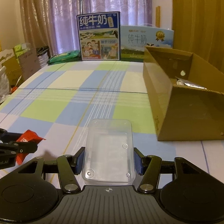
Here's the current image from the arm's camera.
What's the z-distance of the open cardboard box at 195,103 from the camera?
189 millimetres
How far off is the surface at 163,93 from whoever took this picture?
226 millimetres
Please tell me the depth of the surface at 194,106 as seen from the camera.
192 millimetres
Between the surface at 88,143 and the surface at 184,86, which is nearer the lens?
The surface at 88,143
Give the 3D distance separating the open cardboard box at 195,103 and the surface at 44,156.
304 millimetres
Which one is less deep in the scene, the surface at 124,120 or the surface at 44,156?
The surface at 124,120
Depth estimate for the surface at 22,156, please.
161 millimetres
